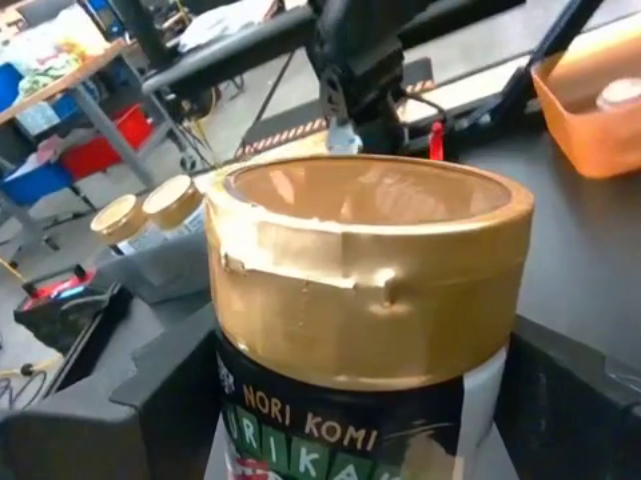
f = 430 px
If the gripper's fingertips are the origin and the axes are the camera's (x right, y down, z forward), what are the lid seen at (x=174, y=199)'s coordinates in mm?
[-149, -63, 321]
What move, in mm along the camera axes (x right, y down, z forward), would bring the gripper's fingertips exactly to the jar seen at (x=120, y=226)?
[-218, -38, 355]
